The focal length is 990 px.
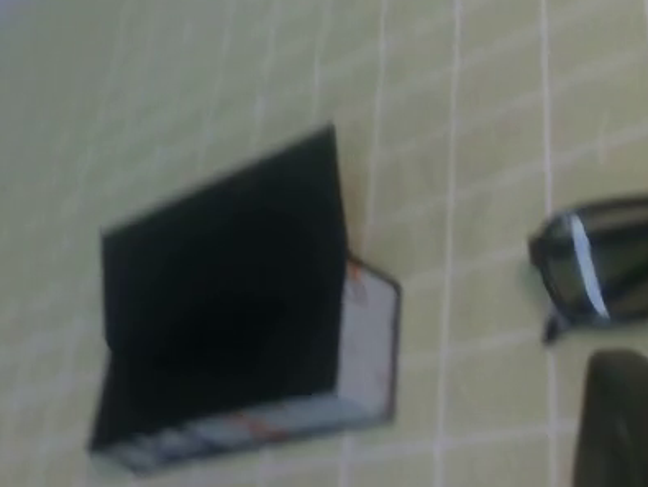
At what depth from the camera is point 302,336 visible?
416 mm

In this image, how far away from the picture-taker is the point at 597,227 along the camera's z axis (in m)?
0.371

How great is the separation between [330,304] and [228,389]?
0.202 ft

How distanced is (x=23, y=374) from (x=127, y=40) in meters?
0.284

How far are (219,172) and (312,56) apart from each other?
0.089 metres

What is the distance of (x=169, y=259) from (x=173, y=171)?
15.2cm

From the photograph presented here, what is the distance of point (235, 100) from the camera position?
24.44 inches

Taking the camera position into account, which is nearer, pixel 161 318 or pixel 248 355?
pixel 248 355

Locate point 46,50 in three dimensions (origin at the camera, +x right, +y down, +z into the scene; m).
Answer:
(-0.250, -0.175, 0.891)

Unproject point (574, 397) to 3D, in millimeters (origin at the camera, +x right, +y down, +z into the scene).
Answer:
(89, 55, 360)

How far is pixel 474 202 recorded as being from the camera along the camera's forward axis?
437 millimetres

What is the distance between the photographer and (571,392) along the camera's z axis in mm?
362

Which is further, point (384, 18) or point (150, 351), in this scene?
point (384, 18)

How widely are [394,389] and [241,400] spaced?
65 millimetres

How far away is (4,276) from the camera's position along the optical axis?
73.5cm

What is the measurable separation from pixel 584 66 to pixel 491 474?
0.178 meters

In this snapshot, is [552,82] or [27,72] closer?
[552,82]

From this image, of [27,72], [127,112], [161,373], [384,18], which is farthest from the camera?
[27,72]

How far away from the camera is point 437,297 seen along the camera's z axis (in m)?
0.426

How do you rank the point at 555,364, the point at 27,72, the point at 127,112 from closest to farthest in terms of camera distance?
the point at 555,364 → the point at 127,112 → the point at 27,72

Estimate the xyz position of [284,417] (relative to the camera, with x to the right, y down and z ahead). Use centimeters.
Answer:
(-1.7, 7.4, 42.1)

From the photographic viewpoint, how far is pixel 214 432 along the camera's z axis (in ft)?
1.474

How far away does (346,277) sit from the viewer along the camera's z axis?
16.49 inches
